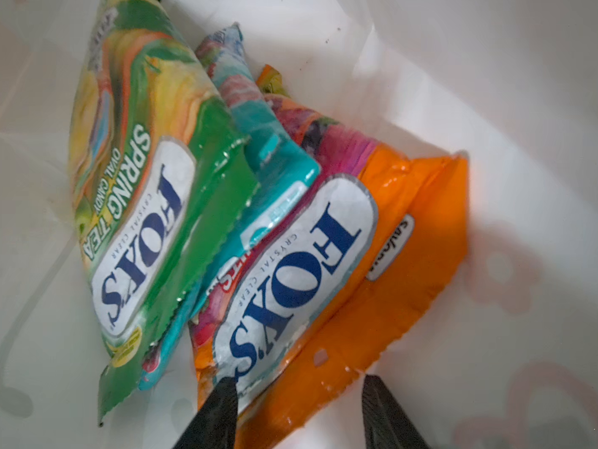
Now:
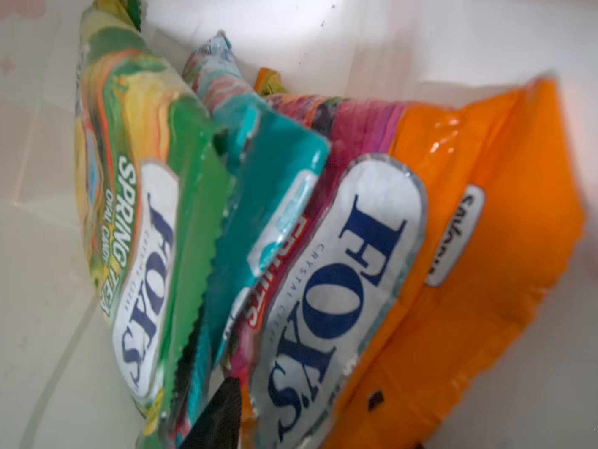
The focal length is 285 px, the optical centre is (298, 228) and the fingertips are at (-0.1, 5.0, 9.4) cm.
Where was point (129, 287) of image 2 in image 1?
[121, 238]
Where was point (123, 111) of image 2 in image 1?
[151, 89]
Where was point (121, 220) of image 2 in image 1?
[124, 178]
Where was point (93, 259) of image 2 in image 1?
[81, 205]
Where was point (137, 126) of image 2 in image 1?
[164, 107]
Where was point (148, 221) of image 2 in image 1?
[155, 186]
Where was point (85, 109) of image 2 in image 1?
[105, 70]
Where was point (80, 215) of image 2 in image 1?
[72, 161]
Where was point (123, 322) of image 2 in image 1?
[107, 268]
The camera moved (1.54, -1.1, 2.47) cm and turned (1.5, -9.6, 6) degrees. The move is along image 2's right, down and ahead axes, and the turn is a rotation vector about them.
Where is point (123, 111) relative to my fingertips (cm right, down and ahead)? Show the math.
Match in image 1: (151, 89)
Lens distortion: small
With the camera's turn undone = (151, 89) rotated by (-1.5, 9.6, -6) degrees = (196, 120)
Disparity in x = 196 - 123 = 73 px
Pixels from centre = 196 - 298 = -102 px
Depth = (focal length * move right - pixels from centre * move ahead) / disparity = (285 * 1.54 - (-102) * 2.47) / 73 = (438.9 - (-251.94)) / 73 = 690.84 / 73 = 9.5 cm
Right of the camera ≈ -5.8 cm
Down from the camera ≈ -3.7 cm
Offset = (right, down, depth) - fingertips = (-5.8, -3.7, 9.5) - (-0.1, 5.0, 9.4) = (-5.7, -8.7, 0.1) cm
If I closed now, would that point be between the fingertips? no
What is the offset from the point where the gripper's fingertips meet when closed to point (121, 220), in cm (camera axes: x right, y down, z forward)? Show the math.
Match in image 1: (124, 178)
Lens distortion: small
With the camera's turn undone = (124, 178) rotated by (-1.5, 9.6, -6) degrees = (181, 204)
Disparity in x = 181 - 121 = 60 px
Pixels from centre = 181 - 298 = -117 px
Depth = (focal length * move right - pixels from centre * move ahead) / disparity = (285 * 1.54 - (-117) * 2.47) / 60 = (438.9 - (-288.99)) / 60 = 727.89 / 60 = 12.1 cm
Right of the camera = (x - centre x) * depth / focal length = (121 - 298) * 12.1 / 285 = -7.5 cm
Down from the camera = (y - centre y) * depth / focal length = (220 - 228) * 12.1 / 285 = -0.3 cm
Offset = (right, down, depth) - fingertips = (-7.5, -0.3, 12.1) - (-0.1, 5.0, 9.4) = (-7.4, -5.3, 2.7) cm
If I closed now, would that point be between the fingertips? no
